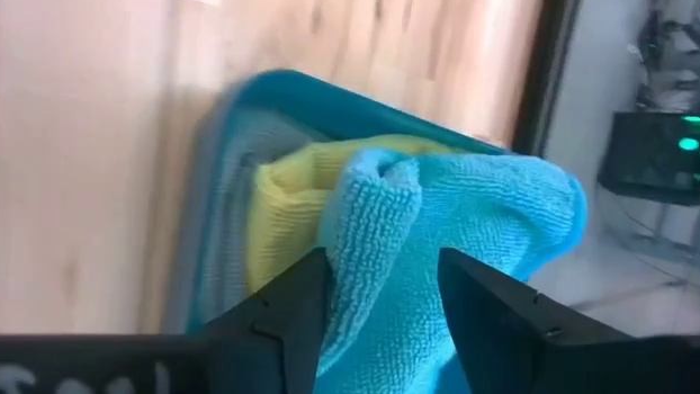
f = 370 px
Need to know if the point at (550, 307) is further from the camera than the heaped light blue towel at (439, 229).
no
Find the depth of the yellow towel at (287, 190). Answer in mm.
approximately 109 millimeters
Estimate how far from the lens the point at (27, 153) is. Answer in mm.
approximately 129 millimeters
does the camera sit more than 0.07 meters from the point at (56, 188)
yes
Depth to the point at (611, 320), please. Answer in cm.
approximately 290.2 centimeters
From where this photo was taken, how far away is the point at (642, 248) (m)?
approximately 2.590 meters
